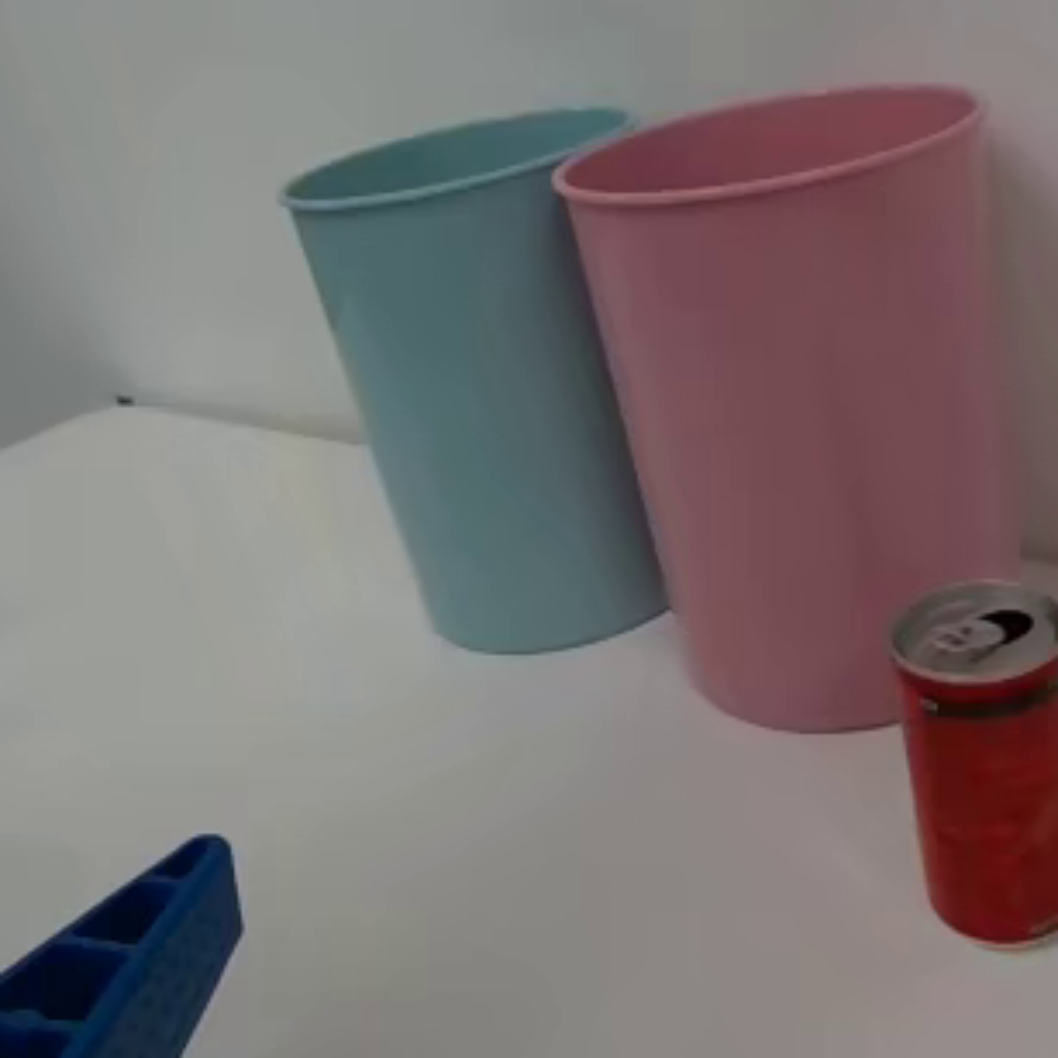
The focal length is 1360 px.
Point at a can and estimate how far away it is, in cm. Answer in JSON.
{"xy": [994, 739], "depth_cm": 38.4}
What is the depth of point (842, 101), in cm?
58.0
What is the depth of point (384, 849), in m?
0.517
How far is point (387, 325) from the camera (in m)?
0.561
